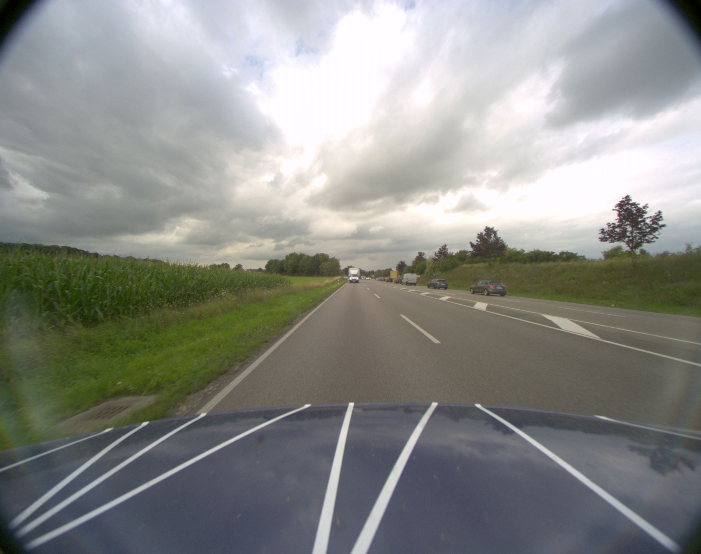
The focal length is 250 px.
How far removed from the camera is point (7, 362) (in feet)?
13.7

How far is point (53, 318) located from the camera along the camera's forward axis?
244 inches

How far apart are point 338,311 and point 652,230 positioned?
24893 millimetres

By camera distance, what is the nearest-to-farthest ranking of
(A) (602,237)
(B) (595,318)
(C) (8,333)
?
(C) (8,333), (B) (595,318), (A) (602,237)

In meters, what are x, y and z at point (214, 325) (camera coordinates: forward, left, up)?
(8.76, 4.90, -1.60)

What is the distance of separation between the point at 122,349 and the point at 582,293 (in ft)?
91.3

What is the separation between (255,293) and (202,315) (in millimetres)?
5562

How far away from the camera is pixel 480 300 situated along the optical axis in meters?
16.8

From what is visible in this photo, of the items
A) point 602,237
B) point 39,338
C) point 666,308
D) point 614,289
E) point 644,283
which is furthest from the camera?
point 602,237

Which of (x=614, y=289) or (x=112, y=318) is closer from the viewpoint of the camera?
(x=112, y=318)

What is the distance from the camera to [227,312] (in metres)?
10.6

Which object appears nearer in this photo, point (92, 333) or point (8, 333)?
point (8, 333)

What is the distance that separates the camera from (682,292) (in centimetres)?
1418

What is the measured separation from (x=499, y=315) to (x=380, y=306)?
565cm

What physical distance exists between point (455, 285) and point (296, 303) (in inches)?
1383

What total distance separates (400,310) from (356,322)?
3539 millimetres

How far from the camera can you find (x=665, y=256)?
2022 cm

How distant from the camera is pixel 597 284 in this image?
20.0m

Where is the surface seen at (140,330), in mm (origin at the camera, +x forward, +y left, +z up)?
(6704, 5755, -1380)

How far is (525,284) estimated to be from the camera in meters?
27.6

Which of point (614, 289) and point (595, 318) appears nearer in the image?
point (595, 318)

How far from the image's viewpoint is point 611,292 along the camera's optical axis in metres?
18.0

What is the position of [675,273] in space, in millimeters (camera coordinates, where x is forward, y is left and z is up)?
(15841, -20812, 411)
